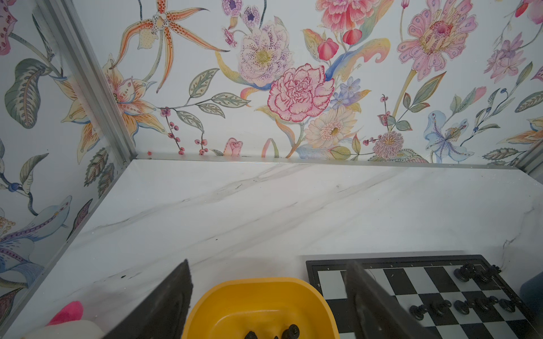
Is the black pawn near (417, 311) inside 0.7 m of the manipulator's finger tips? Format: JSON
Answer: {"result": true}
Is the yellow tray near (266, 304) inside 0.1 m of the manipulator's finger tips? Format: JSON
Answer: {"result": false}
